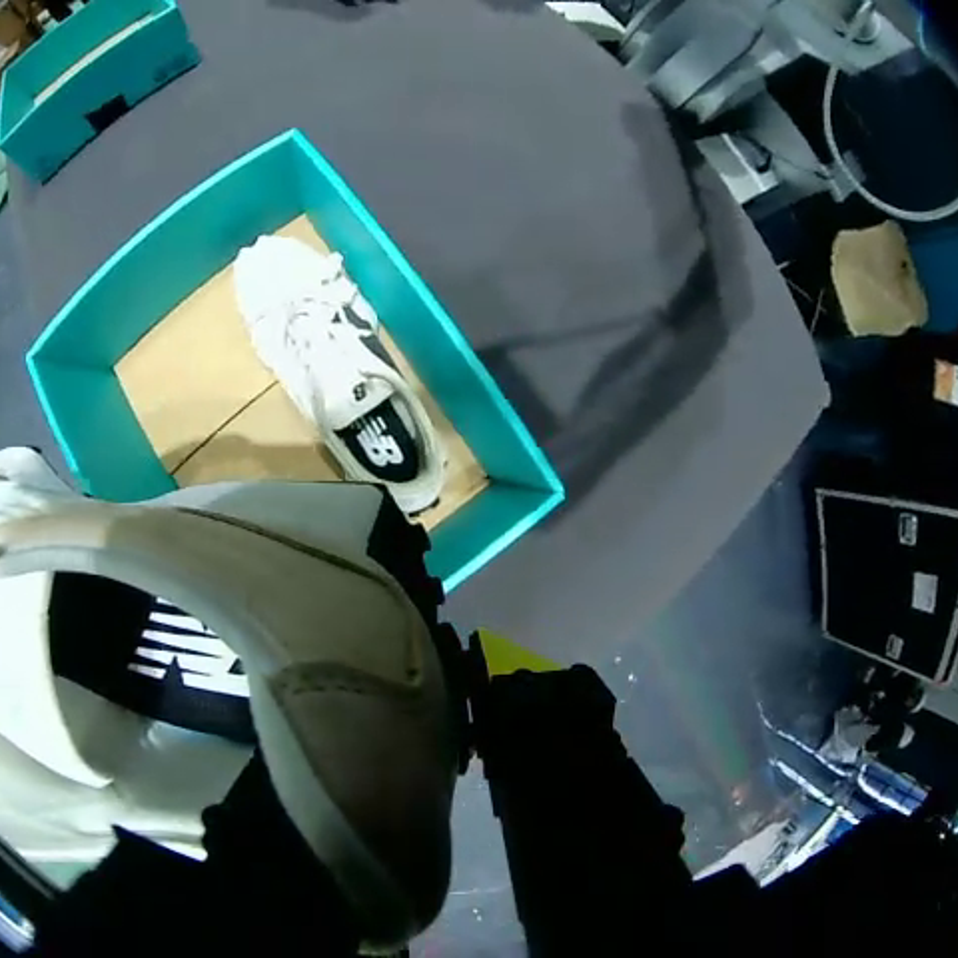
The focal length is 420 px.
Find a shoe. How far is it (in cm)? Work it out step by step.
Location: (310, 324)
Endpoints: (296, 403), (382, 348)
Size in the image = sqrt((382 - 296)^2 + (403 - 348)^2) = 102 px
True size: about 8.0 cm
Distance from the camera = focal length * true size / size in the image = 420 * 8.0 / 102 = 32.9 cm
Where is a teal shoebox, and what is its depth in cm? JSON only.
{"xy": [284, 180], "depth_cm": 29.0}
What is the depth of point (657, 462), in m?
0.480
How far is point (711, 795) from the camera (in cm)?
173.0
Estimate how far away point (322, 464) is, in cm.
39.7
